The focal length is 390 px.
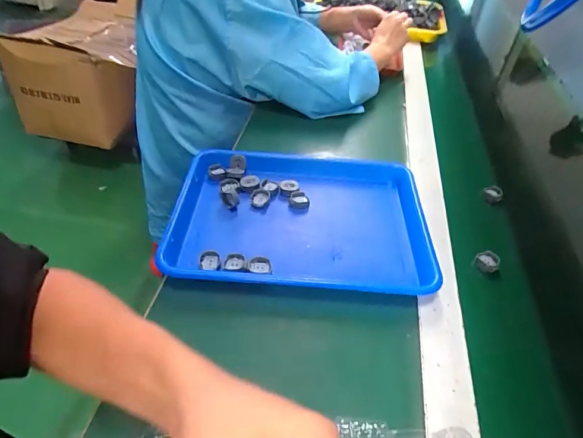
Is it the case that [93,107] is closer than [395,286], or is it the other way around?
[395,286]

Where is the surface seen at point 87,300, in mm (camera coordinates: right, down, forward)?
(-164, 65, 316)

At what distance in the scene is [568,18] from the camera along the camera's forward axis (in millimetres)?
1049

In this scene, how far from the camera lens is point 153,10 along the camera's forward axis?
74.3 cm

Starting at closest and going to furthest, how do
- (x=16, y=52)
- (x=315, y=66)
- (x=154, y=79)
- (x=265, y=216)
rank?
(x=265, y=216), (x=315, y=66), (x=154, y=79), (x=16, y=52)

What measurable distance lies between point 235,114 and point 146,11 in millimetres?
244

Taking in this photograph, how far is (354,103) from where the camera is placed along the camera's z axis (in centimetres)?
75.3

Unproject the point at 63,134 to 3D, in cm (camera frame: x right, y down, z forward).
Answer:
(-99.8, -37.0, 173.6)

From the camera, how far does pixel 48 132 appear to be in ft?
5.75

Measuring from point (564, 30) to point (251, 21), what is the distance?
905 millimetres

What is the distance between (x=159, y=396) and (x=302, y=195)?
0.36 metres

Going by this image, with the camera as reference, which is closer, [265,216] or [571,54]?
[265,216]

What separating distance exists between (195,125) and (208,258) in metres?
0.47

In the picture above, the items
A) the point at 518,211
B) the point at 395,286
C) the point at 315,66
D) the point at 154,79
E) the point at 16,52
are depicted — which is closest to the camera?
the point at 395,286

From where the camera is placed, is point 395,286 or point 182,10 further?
point 182,10

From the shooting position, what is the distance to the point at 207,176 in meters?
0.59

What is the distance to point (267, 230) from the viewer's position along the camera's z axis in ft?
1.72

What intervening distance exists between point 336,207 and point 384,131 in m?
0.26

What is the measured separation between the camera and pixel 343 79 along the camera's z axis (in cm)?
69.8

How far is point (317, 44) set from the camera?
69.6cm

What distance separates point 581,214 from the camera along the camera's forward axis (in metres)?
0.98

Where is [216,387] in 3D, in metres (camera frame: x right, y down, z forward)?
(-0.043, 0.096, 0.223)

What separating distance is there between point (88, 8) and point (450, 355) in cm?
235.4
